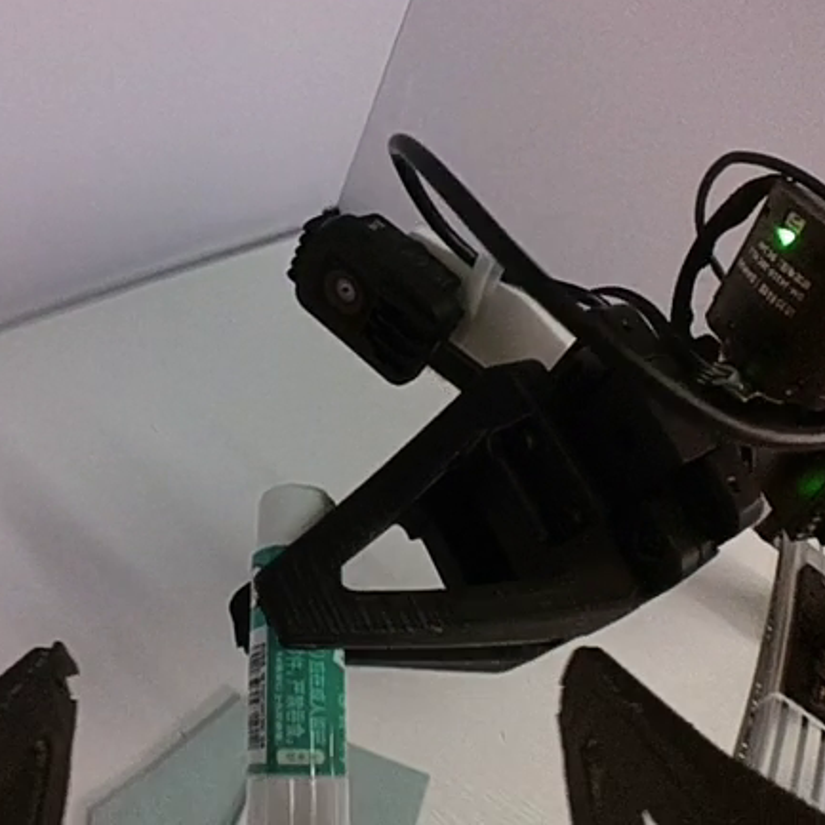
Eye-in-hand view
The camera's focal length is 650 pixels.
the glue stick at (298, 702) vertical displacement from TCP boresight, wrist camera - Down: 0.022 meters.
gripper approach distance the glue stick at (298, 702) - 0.013 meters.
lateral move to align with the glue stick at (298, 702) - Left: 0.004 meters.
